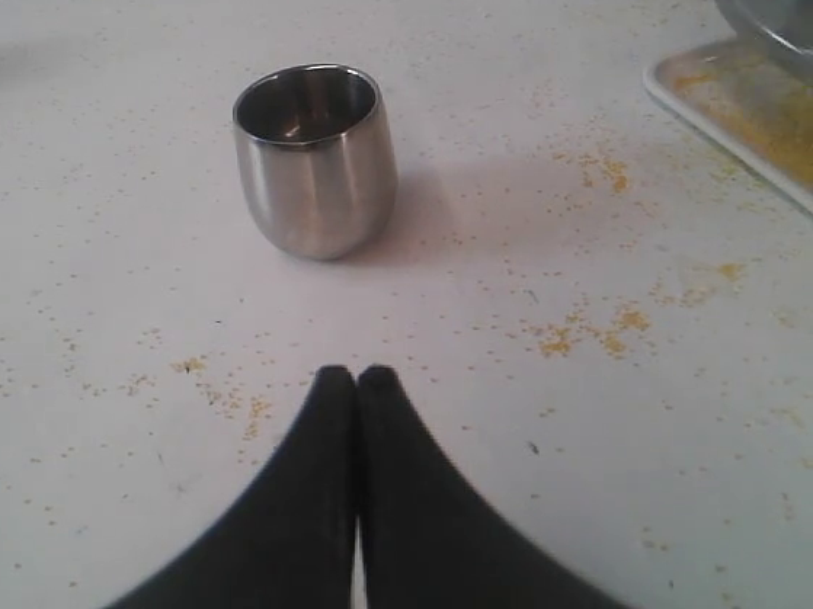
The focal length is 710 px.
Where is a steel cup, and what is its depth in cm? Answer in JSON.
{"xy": [314, 159], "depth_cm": 30.4}
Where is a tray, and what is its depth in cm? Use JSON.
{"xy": [741, 108], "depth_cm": 40.2}
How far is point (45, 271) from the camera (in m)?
0.372
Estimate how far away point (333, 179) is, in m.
0.314
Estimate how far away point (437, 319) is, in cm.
31.6
